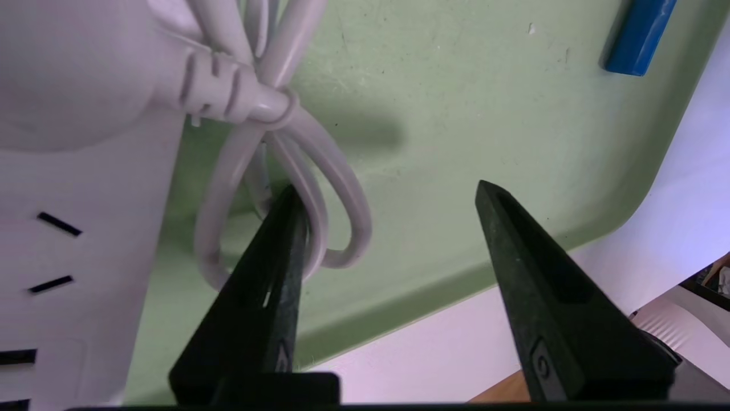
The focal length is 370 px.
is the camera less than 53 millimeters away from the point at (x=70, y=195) Nope
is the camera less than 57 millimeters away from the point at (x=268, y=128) Nope
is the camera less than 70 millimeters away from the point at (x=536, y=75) Nope
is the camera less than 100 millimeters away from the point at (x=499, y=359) Nope
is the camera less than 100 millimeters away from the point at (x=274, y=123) Yep
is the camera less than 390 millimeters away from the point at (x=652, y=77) Yep
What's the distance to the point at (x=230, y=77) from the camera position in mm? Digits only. 67
